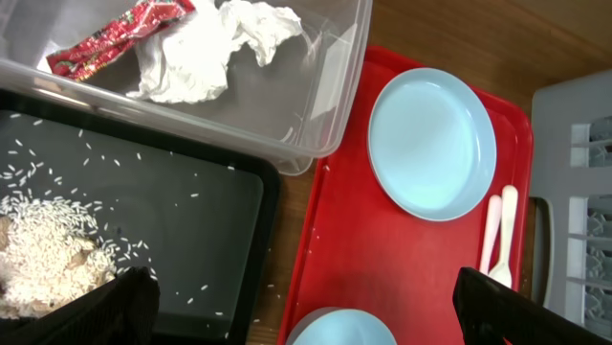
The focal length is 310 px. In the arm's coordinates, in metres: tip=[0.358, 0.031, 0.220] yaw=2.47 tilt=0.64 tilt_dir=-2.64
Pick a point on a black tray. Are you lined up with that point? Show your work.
Black tray: at (205, 233)
Going straight down, the gripper lands at: (242, 234)
Error right in the image ≈ -0.036 m
Error up in the image ≈ 0.001 m
Image right, in the arm's axes = (cos(yaw), sin(yaw)) = (cos(2.47), sin(2.47)) = (-0.783, 0.622)
Image up, in the arm's axes = (-sin(yaw), cos(yaw)) = (-0.622, -0.783)
Move = error right * image right + error up * image up = -0.036 * (-0.783, 0.622) + 0.001 * (-0.622, -0.783) = (0.028, -0.023) m
Goal = tip + move = (0.358, 0.031) + (0.028, -0.023) = (0.386, 0.008) m
Distance to move = sqrt(0.028^2 + (-0.023)^2) = 0.036 m
Lined up (within 0.02 m)? 0.036 >= 0.02, so no
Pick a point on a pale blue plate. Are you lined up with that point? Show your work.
Pale blue plate: at (432, 149)
Going straight down, the gripper lands at: (242, 234)
Error right in the image ≈ 0.231 m
Error up in the image ≈ 0.101 m
Image right, in the arm's axes = (cos(yaw), sin(yaw)) = (cos(2.47), sin(2.47)) = (-0.783, 0.622)
Image up, in the arm's axes = (-sin(yaw), cos(yaw)) = (-0.622, -0.783)
Move = error right * image right + error up * image up = 0.231 * (-0.783, 0.622) + 0.101 * (-0.622, -0.783) = (-0.244, 0.065) m
Goal = tip + move = (0.358, 0.031) + (-0.244, 0.065) = (0.114, 0.096) m
Distance to move = sqrt((-0.244)^2 + 0.065^2) = 0.253 m
Lined up (within 0.02 m)? 0.253 >= 0.02, so no
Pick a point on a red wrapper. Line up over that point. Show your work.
Red wrapper: at (77, 61)
Going straight down, the gripper lands at: (242, 234)
Error right in the image ≈ -0.147 m
Error up in the image ≈ 0.148 m
Image right, in the arm's axes = (cos(yaw), sin(yaw)) = (cos(2.47), sin(2.47)) = (-0.783, 0.622)
Image up, in the arm's axes = (-sin(yaw), cos(yaw)) = (-0.622, -0.783)
Move = error right * image right + error up * image up = -0.147 * (-0.783, 0.622) + 0.148 * (-0.622, -0.783) = (0.023, -0.207) m
Goal = tip + move = (0.358, 0.031) + (0.023, -0.207) = (0.381, -0.176) m
Distance to move = sqrt(0.023^2 + (-0.207)^2) = 0.208 m
Lined up before moving (within 0.02 m)? 0.208 >= 0.02, so no
